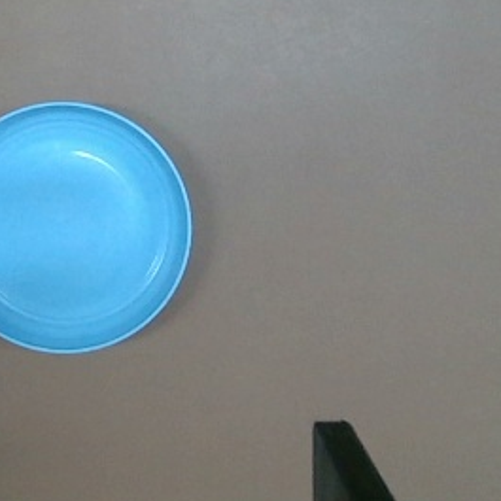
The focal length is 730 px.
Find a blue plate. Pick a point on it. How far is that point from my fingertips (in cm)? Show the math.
Where the fingertips would meet: pixel (99, 433), depth ≈ 16.4 cm
Blue plate: pixel (67, 227), depth ≈ 58.4 cm
Ahead = object depth − fingertip depth = 58.4 − 16.4 = 42.0 cm
Right of the fingertips ≈ -5.3 cm
Down from the fingertips ≈ -1.2 cm
Straight-line distance = √(ahead² + right² + down²) = √(42.0² + (-5.3)² + (-1.2)²) = 42.4 cm
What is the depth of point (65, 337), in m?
0.584
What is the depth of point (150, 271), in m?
0.585
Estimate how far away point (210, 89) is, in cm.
58.1
